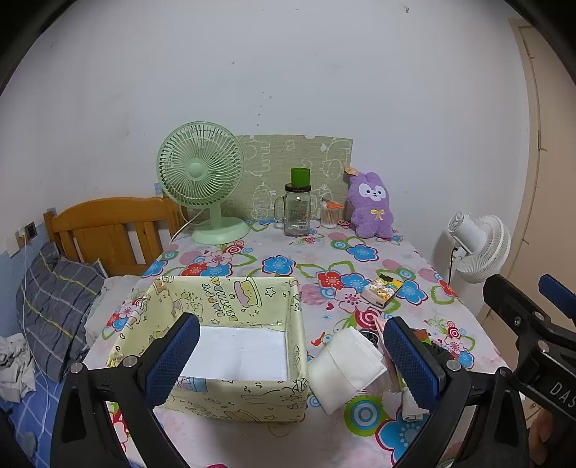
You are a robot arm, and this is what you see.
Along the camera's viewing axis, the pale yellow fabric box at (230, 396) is 156 mm out.
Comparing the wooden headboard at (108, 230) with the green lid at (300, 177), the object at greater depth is the wooden headboard.
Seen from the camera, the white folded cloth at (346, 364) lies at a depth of 214 mm.
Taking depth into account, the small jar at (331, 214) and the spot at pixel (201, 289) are 485 mm apart.
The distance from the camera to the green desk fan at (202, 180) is 456 mm.
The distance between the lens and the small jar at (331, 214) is 663 mm.
